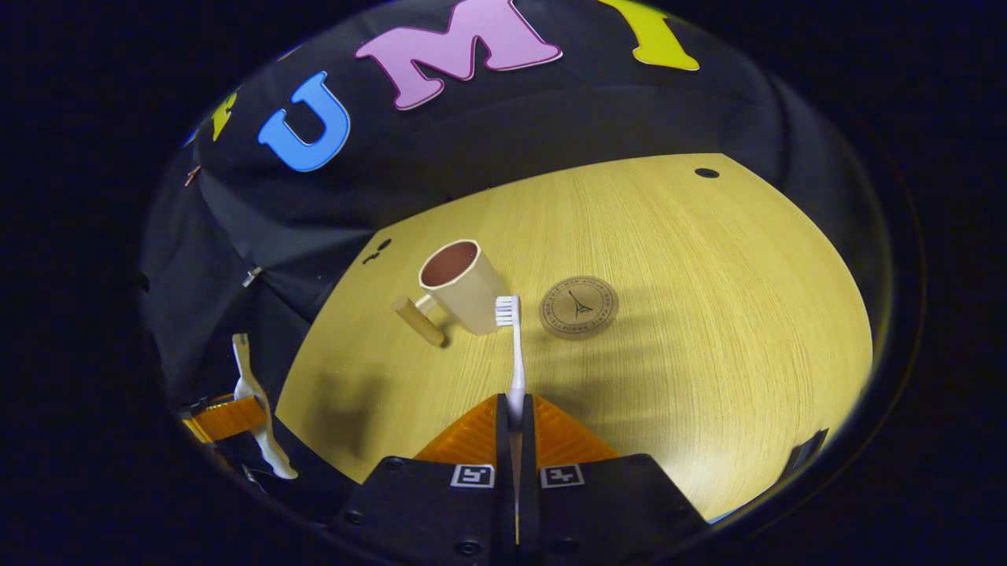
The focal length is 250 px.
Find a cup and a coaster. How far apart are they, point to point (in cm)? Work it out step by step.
Cup: at (460, 287), depth ≈ 26.1 cm
Coaster: at (579, 306), depth ≈ 28.8 cm
Difference across the image ≈ 13.6 cm
Depth difference = 28.8 − 26.1 = 2.7 cm
Straight-line distance = √(difference across the image² + depth difference²) = √(13.6² + 2.7²) = 13.9 cm
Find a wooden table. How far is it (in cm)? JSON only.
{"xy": [708, 314], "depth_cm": 20.1}
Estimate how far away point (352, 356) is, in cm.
41.5
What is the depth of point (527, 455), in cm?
8.2
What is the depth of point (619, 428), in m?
0.175
